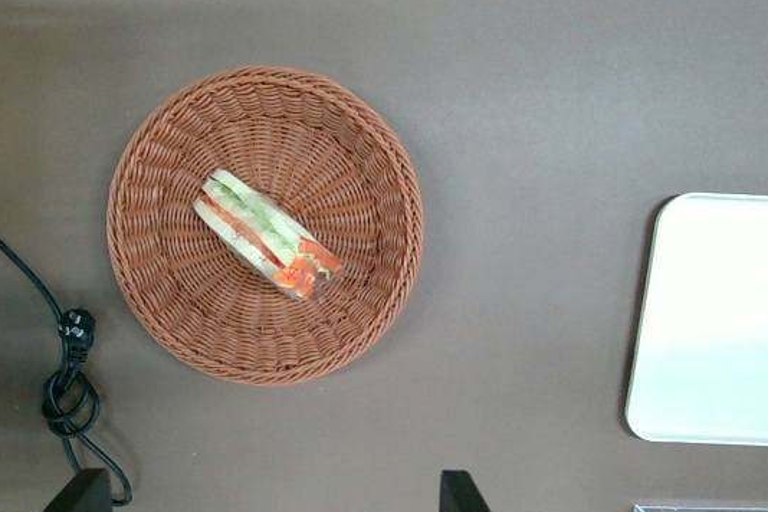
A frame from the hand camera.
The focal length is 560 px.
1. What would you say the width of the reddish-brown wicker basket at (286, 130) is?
29.0 cm.
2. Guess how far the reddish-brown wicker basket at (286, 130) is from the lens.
53.8 cm.
